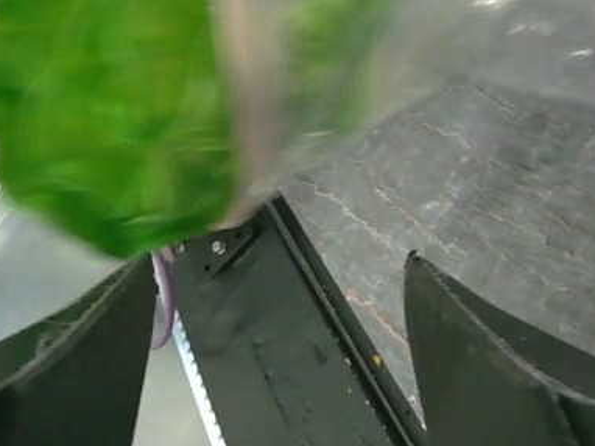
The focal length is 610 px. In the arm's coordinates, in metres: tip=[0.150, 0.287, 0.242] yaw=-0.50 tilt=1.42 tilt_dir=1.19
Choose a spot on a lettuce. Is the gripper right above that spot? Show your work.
Lettuce: pixel (95, 61)
Going straight down, the gripper lands at: (567, 400)
Gap right in the picture ~ -0.019 m
Gap up in the picture ~ 0.045 m
Picture right, in the arm's axes = (cos(yaw), sin(yaw)) = (cos(-0.50), sin(-0.50)) = (0.878, -0.479)
Picture up, in the arm's axes = (-sin(yaw), cos(yaw)) = (0.479, 0.878)
Move = gap right * picture right + gap up * picture up = -0.019 * (0.878, -0.479) + 0.045 * (0.479, 0.878) = (0.005, 0.049) m
Goal = tip + move = (0.150, 0.287) + (0.005, 0.049) = (0.155, 0.336) m
Length of the move = sqrt(0.005**2 + 0.049**2) = 0.049 m
Lined up (within 0.02 m)? 0.049 >= 0.02, so no
